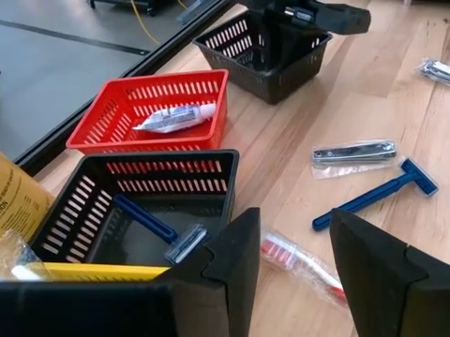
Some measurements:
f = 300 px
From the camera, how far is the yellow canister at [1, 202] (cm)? roughly 23.3 centimetres
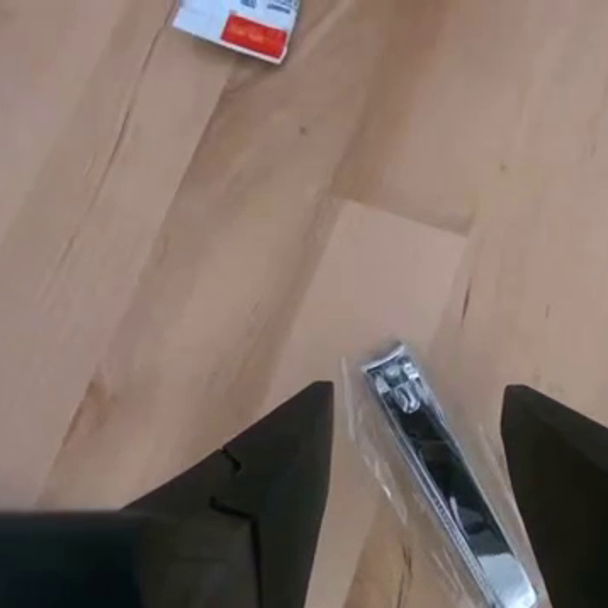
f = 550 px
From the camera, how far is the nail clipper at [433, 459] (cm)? roughly 14.6 centimetres
